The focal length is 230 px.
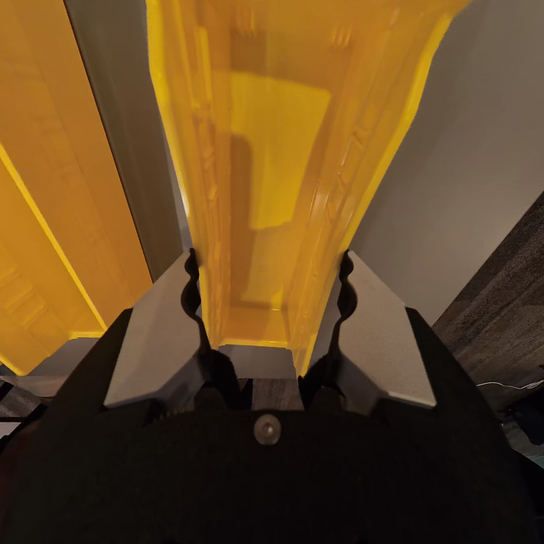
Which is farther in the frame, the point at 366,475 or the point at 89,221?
the point at 89,221

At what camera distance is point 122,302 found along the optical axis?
0.660 ft

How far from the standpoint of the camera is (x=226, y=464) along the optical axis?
0.04 m

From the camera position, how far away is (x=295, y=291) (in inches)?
9.27

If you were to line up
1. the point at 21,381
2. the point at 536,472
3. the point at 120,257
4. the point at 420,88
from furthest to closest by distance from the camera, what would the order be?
the point at 536,472, the point at 21,381, the point at 120,257, the point at 420,88

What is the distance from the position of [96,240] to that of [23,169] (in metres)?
0.06

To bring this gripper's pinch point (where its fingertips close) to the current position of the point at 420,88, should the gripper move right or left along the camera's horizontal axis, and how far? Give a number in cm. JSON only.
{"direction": "right", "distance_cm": 5.9}

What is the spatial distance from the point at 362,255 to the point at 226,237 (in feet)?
0.52

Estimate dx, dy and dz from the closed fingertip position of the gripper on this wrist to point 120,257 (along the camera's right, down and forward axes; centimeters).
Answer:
(-13.0, 0.3, 4.5)

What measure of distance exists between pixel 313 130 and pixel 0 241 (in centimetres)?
26.7

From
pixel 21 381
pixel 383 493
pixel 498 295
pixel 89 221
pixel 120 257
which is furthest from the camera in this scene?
pixel 498 295

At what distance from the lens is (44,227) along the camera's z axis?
0.12 metres

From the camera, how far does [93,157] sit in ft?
0.54

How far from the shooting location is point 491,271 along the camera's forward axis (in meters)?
1.11

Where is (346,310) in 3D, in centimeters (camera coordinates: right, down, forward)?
(3.3, 1.7, 10.2)

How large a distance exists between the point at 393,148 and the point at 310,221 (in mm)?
105

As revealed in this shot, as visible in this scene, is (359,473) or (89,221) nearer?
(359,473)

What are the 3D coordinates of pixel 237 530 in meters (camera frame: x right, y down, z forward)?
(-0.006, 0.042, 0.037)

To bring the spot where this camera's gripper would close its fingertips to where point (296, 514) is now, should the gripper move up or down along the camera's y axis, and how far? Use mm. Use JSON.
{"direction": "down", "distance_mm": 57}

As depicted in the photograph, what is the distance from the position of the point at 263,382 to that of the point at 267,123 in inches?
74.17

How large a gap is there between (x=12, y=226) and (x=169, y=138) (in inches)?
7.98

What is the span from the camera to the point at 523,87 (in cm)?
17.2

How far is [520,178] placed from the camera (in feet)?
0.70

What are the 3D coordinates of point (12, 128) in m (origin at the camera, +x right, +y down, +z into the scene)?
(-0.118, -0.065, 0.104)

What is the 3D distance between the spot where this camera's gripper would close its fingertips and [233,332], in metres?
0.14

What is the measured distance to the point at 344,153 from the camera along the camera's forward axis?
14.0 cm

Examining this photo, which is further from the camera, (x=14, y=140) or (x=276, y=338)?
(x=276, y=338)
